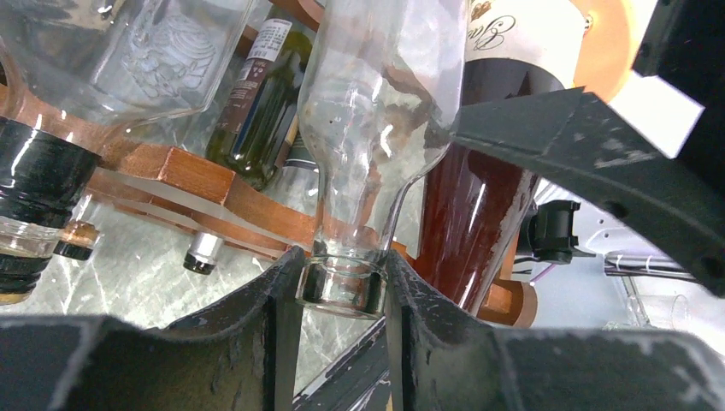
Question: Suppose the black cap seen at <195, 265> gets bumped leftward in the photo. Does that move it toward the centre?
Answer: No

Question: Suppose the image is mirrored across its vertical midline. Is the green bottle seen at <248, 147> then right or left of centre?
Answer: Right

Question: Relative to the green bottle seen at <248, 147>, which way, right or left in the camera view, is the gripper's sideways misalignment?
Answer: Right

